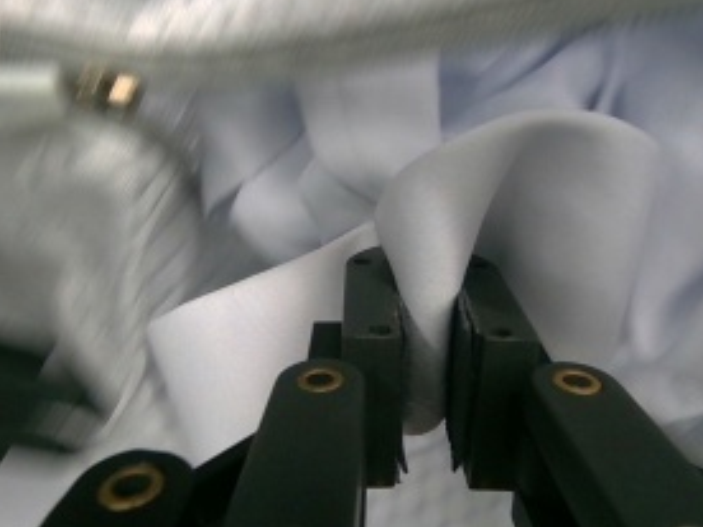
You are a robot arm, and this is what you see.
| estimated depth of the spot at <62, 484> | 14 centimetres |
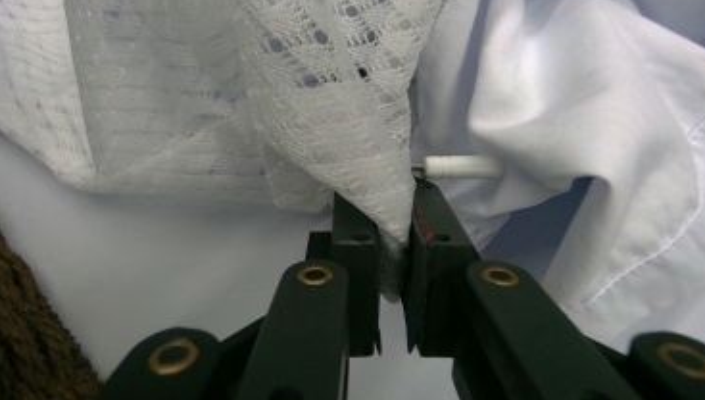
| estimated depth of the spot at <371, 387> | 13 centimetres |
